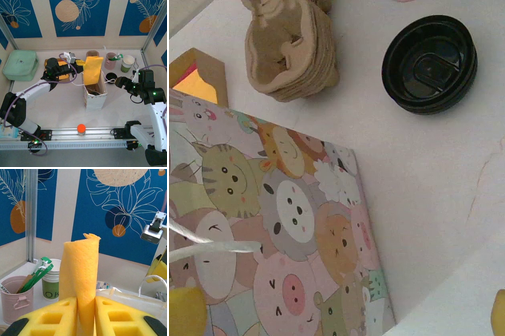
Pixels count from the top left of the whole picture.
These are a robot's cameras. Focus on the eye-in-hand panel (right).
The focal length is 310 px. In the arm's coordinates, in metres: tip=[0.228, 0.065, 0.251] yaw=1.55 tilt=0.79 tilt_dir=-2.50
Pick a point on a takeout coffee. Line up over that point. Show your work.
Takeout coffee: at (430, 64)
Where the gripper would land: (480, 255)
Error right in the picture ≈ -0.034 m
Error up in the picture ≈ 0.190 m
Picture right, in the arm's axes = (cos(yaw), sin(yaw)) = (cos(1.55), sin(1.55)) = (0.021, 1.000)
Picture up, in the arm's axes = (-sin(yaw), cos(yaw)) = (-1.000, 0.021)
Move = error right × picture right + error up × picture up = -0.034 × (0.021, 1.000) + 0.190 × (-1.000, 0.021) = (-0.191, -0.030) m
Goal = tip + move = (0.228, 0.065) + (-0.191, -0.030) = (0.037, 0.035) m
Distance to move = √((-0.191)² + (-0.030)²) = 0.193 m
Lined up before moving (within 0.02 m)? 0.193 ≥ 0.02, so no
